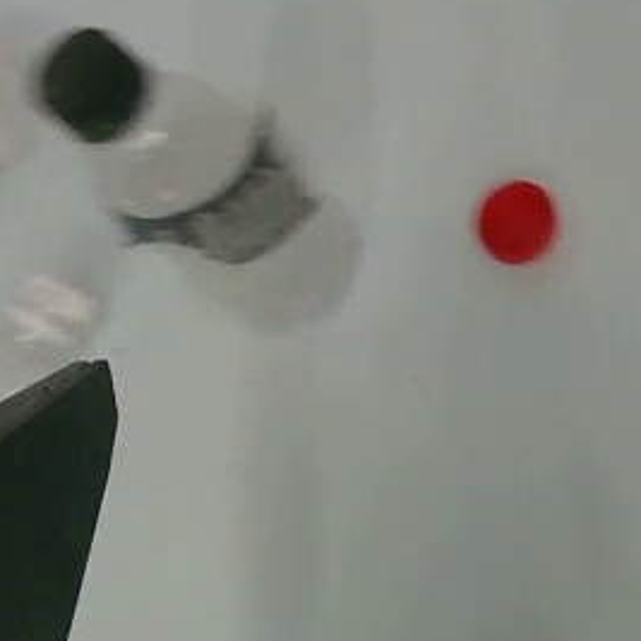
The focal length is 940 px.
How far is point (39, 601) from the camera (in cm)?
11.9
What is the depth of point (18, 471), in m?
0.113
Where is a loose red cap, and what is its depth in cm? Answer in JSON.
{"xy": [519, 219], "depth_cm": 36.1}
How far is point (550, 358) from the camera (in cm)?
34.8
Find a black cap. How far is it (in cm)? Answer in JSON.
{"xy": [92, 75], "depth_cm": 26.2}
